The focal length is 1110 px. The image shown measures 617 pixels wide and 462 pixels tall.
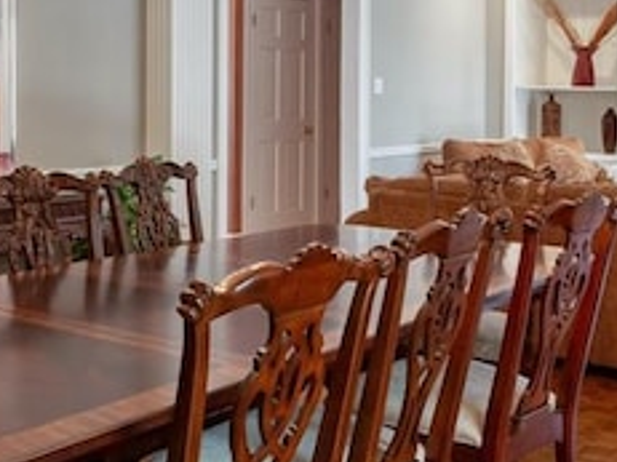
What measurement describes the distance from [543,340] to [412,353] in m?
0.64

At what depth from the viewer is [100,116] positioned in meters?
5.06

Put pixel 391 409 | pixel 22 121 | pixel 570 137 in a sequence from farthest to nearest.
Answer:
1. pixel 570 137
2. pixel 22 121
3. pixel 391 409

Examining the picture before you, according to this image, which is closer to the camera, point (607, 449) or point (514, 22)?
point (607, 449)

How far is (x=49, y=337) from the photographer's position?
7.02 feet

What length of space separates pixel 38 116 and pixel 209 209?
4.22 ft

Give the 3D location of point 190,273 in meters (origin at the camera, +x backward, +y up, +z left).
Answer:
(-2.86, -0.11, 0.30)

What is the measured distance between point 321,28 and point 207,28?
2.15 metres

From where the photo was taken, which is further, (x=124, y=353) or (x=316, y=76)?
(x=316, y=76)

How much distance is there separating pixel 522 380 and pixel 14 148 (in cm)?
265

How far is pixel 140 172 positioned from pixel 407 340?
4.75ft

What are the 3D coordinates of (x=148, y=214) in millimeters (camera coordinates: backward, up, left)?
(-3441, 51, 500)

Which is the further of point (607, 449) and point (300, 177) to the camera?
point (300, 177)

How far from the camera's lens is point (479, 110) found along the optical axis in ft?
27.9

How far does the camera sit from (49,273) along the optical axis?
2.84 metres

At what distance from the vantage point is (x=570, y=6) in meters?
8.56

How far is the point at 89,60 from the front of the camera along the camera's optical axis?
4.97m

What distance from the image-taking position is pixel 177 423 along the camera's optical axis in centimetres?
148

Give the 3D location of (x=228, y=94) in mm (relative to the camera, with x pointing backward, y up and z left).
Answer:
(-6309, 780, 460)

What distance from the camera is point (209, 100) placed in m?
5.58

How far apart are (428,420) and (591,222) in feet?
1.86

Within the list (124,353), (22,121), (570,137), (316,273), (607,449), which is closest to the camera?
(316,273)

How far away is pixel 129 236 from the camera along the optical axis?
3.38 metres
